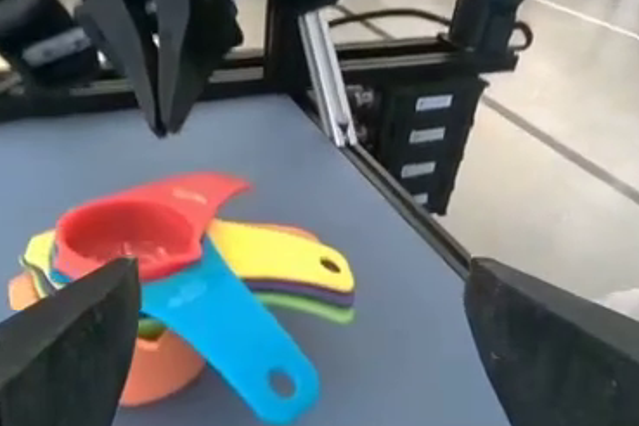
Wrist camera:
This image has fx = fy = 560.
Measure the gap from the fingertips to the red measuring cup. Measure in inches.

6.3 inches

